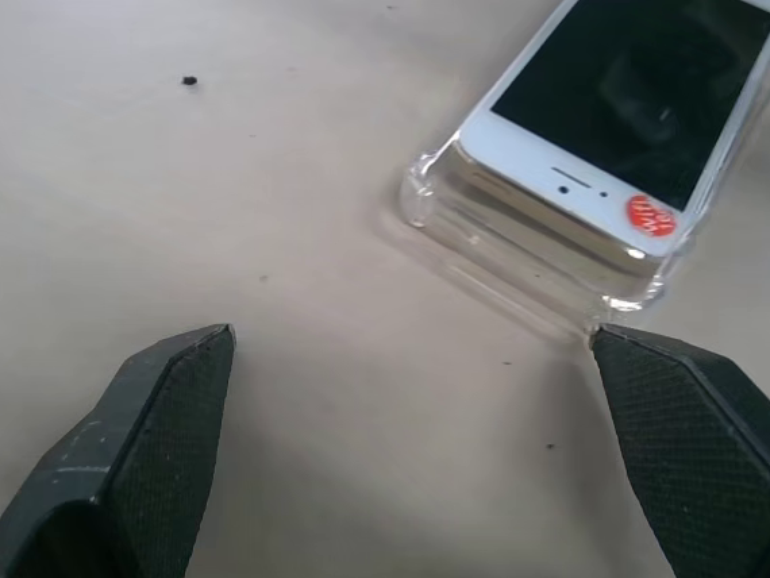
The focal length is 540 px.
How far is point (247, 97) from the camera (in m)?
0.134
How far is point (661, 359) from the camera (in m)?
0.078
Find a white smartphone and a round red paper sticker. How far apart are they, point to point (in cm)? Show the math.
White smartphone: at (603, 142), depth ≈ 12.3 cm
Round red paper sticker: at (651, 219), depth ≈ 11.3 cm
Gap in the image plane ≈ 2.1 cm
Depth gap = 12.3 - 11.3 = 1.0 cm
Total distance = √(gap in the image plane² + depth gap²) = √(2.1² + 1.0²) = 2.3 cm
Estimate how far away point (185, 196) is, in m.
0.119
